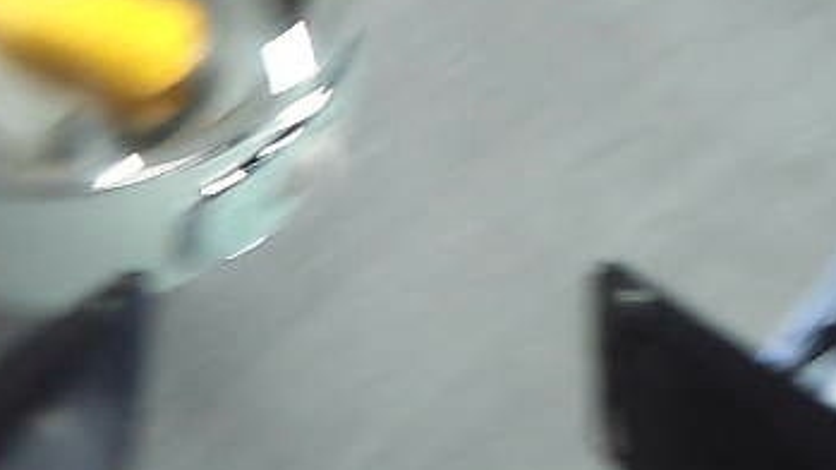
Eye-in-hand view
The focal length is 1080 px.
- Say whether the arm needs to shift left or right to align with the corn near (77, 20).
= left
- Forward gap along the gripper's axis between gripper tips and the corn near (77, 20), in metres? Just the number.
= 0.355
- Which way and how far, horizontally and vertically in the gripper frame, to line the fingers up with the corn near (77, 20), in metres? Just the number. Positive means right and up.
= -0.132, -0.074
